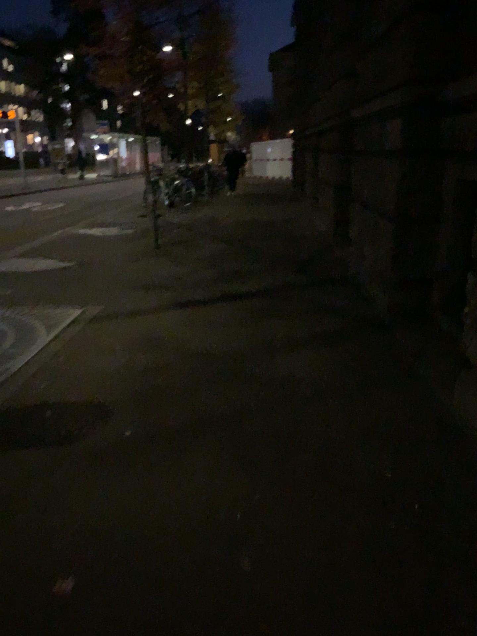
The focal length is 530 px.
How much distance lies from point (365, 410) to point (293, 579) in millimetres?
1304

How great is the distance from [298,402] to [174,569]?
1.37 meters

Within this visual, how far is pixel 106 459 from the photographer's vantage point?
2416mm

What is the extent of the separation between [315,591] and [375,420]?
1.23 m

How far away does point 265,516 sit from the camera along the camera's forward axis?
2.03 m

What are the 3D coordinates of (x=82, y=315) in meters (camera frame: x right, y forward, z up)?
(-1.39, 4.75, -0.04)

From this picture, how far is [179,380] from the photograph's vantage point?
3.29 meters

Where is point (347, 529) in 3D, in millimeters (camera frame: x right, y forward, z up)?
(405, 1955, -801)

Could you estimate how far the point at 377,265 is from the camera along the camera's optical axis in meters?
4.51

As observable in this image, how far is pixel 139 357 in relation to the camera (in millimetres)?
3674

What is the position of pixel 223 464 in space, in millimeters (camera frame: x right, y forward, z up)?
(-62, 2383, -687)

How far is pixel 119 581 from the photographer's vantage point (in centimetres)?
171

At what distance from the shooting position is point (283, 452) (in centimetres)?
248

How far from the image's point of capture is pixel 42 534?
1.93m

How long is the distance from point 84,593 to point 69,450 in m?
0.93

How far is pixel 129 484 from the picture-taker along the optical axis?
223 cm

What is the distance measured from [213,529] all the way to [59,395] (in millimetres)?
1537
